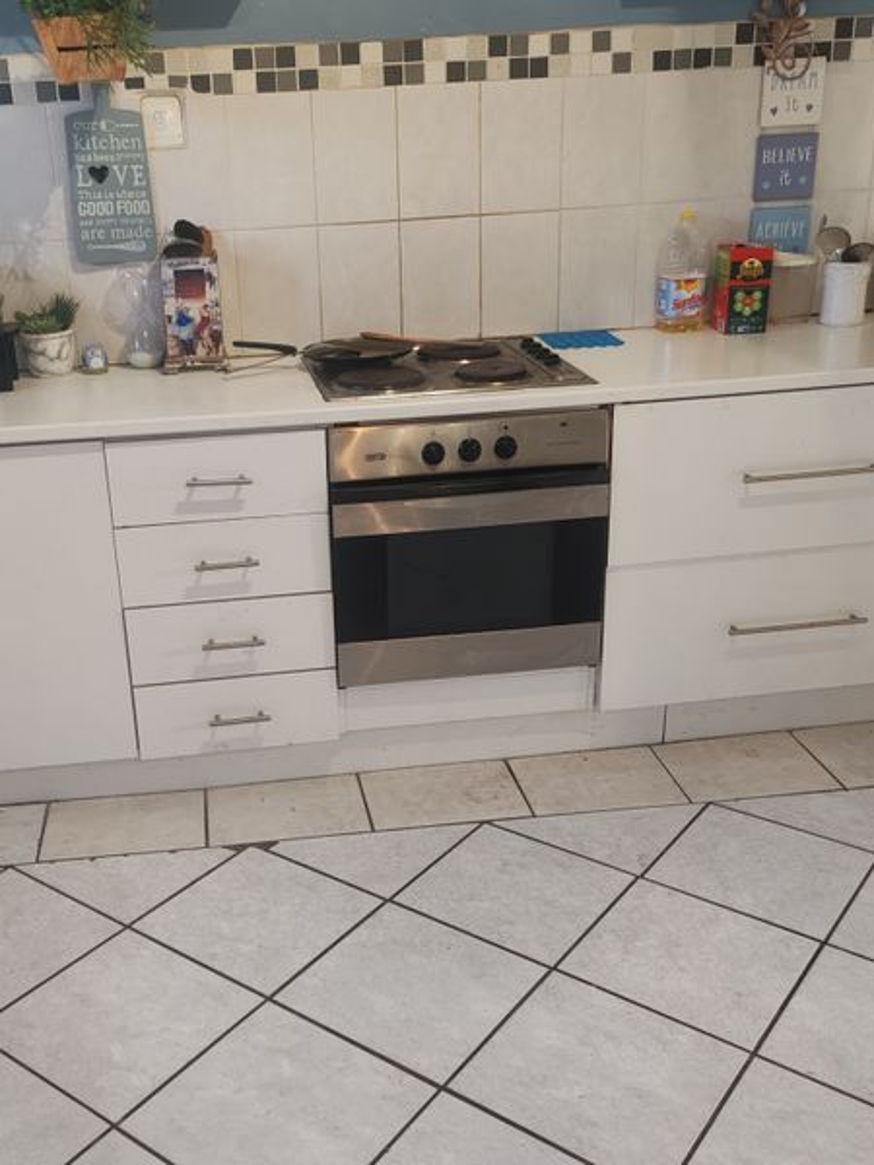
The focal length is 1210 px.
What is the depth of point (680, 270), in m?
2.932
